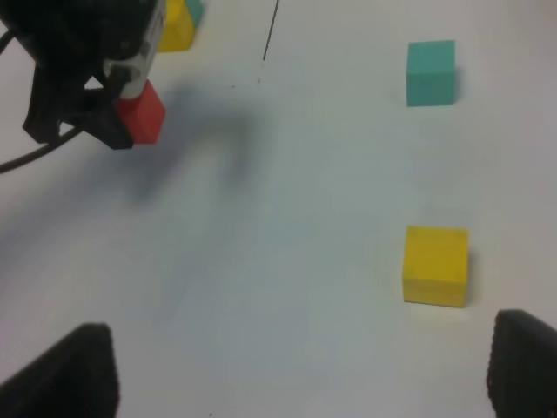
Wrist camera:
how much further is the building block template @ column 177, row 29 than pixel column 241, row 278 from the cam
No need to be exact. -> about 183mm
Checking: how far is pixel column 532, row 131 from my camera right now? No need to be exact. -> about 444mm
Compute the depth of pixel column 524, row 81 in camera coordinates. No need to be exact. -> about 479mm
